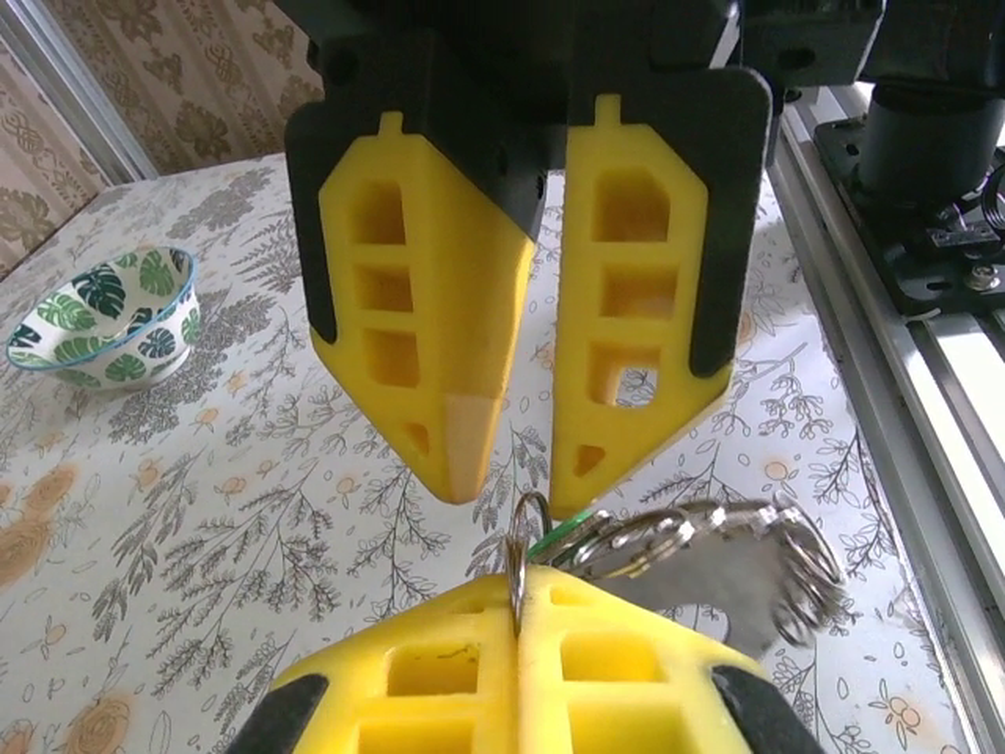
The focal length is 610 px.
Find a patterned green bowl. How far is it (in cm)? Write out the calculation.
Pixel: (127, 297)
Endpoints: (24, 318), (200, 318)
Size in the image = 200 - 24 = 176 px
Physical size ≈ 11.8 cm
Depth = focal length * physical size / size in the image = 610 * 11.8 / 176 = 40.9 cm
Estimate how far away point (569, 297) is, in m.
0.09
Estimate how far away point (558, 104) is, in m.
0.12
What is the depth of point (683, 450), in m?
0.28
